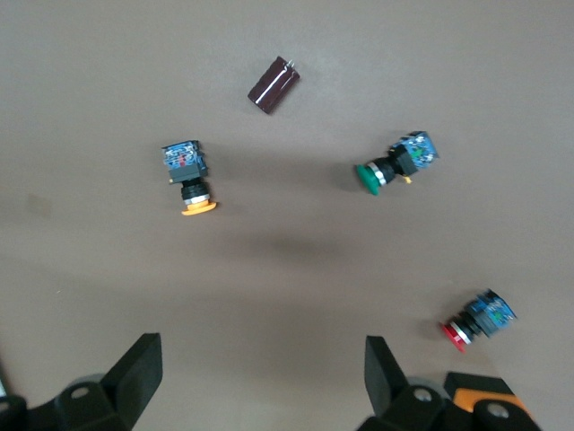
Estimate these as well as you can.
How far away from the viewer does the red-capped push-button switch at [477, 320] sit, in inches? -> The red-capped push-button switch at [477, 320] sits about 16.0 in away.
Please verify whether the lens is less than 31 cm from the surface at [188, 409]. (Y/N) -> N
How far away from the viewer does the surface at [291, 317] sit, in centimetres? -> I'd say 44.5 cm.
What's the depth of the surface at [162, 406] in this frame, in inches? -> I'd say 19.5 in.
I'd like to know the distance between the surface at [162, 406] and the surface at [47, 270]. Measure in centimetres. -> It comes to 24.6 cm.
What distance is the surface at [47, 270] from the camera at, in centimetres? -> The camera is 44.1 cm from the surface at [47, 270].
